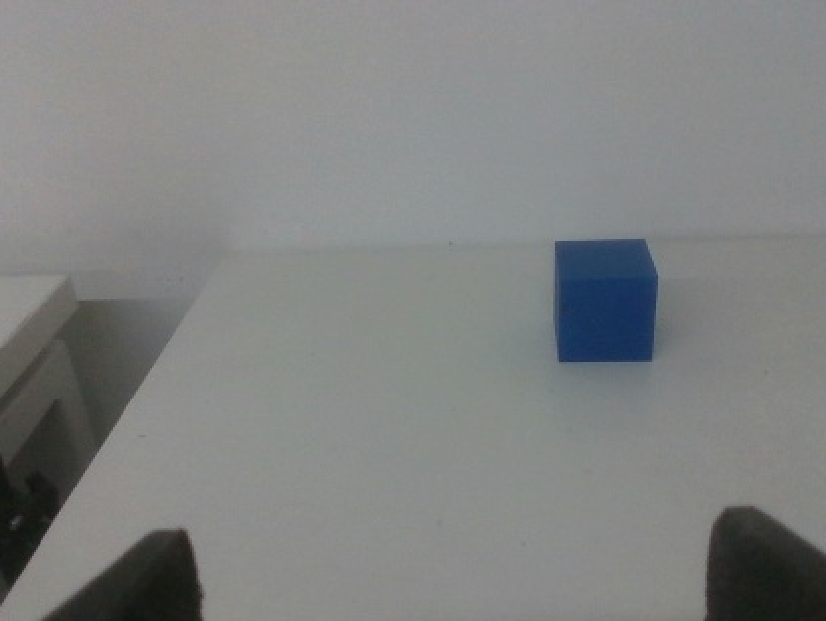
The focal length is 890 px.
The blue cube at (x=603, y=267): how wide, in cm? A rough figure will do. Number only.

5

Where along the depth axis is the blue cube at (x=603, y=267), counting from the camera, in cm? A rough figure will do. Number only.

46

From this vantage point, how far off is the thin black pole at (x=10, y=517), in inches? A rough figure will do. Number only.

18

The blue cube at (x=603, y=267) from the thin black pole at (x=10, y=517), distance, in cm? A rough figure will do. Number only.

33

